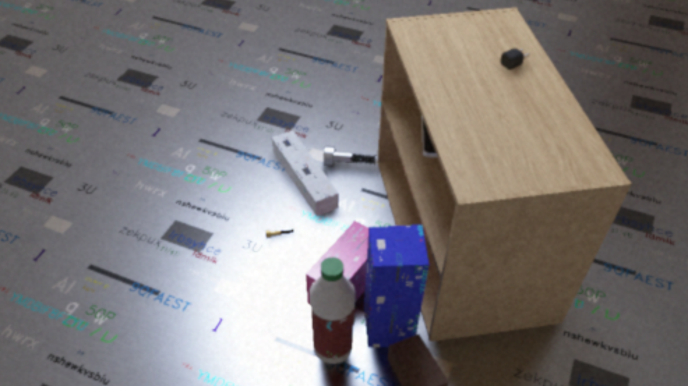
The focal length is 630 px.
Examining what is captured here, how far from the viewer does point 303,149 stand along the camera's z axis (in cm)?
117.1

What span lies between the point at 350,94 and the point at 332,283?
2.132 feet

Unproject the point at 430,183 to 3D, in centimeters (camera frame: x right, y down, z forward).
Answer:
(13.0, -1.3, 94.8)

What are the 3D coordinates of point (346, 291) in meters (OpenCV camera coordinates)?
(0.004, 0.129, 0.806)

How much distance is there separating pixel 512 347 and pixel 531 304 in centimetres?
7.5

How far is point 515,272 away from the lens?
834mm

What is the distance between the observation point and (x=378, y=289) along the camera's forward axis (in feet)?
2.67

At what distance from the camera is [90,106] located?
51.94 inches

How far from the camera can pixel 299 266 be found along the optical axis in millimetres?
1027

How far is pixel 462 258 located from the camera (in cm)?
79.2

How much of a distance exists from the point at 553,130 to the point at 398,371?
15.23 inches

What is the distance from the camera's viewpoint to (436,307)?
2.846ft

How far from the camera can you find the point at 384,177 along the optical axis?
116.5cm
